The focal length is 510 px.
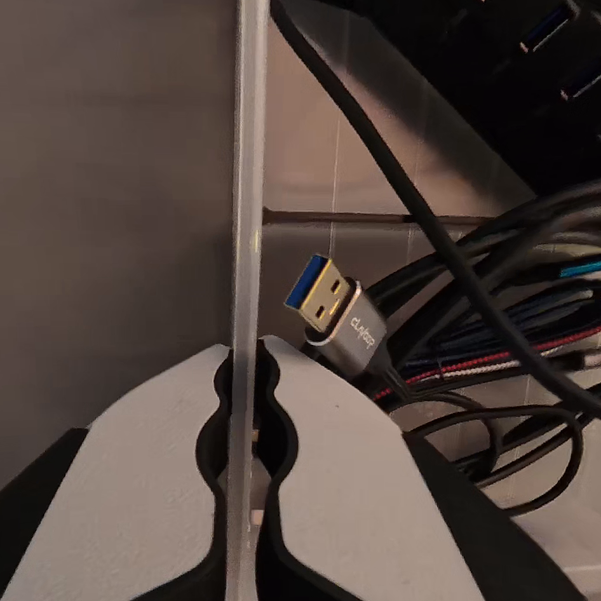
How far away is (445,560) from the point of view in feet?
0.23

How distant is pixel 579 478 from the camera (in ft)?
0.85

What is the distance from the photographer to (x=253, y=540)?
0.18 meters

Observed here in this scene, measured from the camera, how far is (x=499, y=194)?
0.763ft

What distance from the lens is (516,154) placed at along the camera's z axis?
210 mm

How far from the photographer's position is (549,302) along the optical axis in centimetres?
21.2

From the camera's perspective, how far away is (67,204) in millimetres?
192

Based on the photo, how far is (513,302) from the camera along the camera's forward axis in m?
0.22

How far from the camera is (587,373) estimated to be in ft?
0.83
